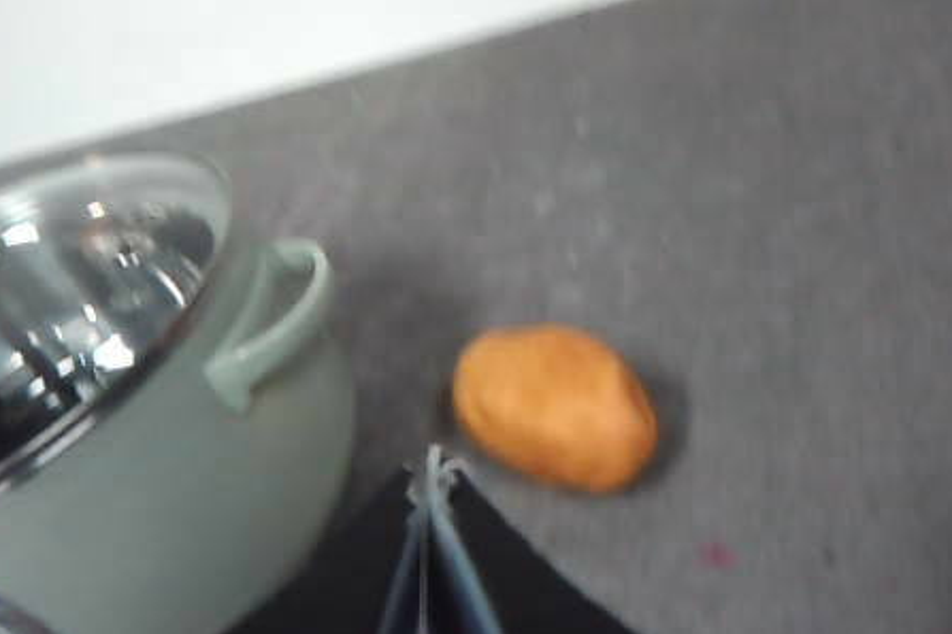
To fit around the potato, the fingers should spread nine centimetres.
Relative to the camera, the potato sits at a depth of thirty-six centimetres.
